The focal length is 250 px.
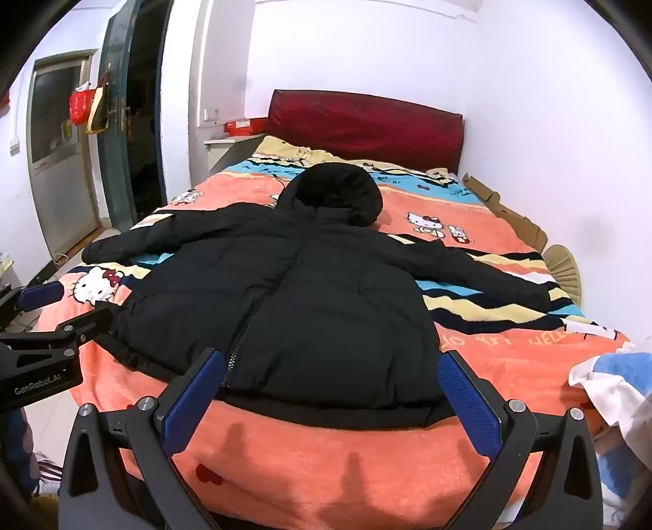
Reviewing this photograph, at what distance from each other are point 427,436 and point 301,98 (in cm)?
193.9

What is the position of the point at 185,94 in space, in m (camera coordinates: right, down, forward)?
(-0.859, -1.083, 0.985)

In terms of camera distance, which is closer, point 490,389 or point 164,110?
point 490,389

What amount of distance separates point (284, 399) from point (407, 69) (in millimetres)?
2051

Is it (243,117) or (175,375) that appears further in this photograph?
(243,117)

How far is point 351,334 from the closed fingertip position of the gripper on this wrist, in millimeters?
138

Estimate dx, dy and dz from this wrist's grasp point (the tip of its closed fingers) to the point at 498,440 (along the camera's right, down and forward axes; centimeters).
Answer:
(4.9, 1.2, -7.8)

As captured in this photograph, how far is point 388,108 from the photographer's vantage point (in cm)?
141.9

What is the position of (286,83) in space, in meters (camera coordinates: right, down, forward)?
(-0.347, -1.497, 1.468)

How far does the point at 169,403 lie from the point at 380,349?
0.707 ft

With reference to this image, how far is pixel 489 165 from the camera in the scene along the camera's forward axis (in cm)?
111.8

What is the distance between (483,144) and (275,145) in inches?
54.60

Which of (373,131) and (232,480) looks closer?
(232,480)

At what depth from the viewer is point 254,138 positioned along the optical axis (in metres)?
1.536

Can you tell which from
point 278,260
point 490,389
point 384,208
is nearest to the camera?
point 490,389

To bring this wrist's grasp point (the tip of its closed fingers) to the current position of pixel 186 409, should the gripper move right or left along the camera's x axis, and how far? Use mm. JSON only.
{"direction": "left", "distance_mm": 51}

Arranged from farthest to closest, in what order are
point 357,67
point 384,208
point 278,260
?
point 357,67
point 384,208
point 278,260

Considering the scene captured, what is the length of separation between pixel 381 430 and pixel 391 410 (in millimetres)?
28

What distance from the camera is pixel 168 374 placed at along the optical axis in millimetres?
231

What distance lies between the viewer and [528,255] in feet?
2.024

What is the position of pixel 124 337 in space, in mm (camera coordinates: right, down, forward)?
(-258, 74, 227)

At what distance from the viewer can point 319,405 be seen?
0.219 m

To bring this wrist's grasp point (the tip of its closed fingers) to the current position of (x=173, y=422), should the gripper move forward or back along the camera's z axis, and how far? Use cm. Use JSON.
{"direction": "back", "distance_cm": 7.2}

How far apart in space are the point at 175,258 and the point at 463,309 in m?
0.563

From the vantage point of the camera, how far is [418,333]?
1.002 ft

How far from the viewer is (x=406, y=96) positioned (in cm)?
141.9

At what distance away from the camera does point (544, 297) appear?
41.7 centimetres
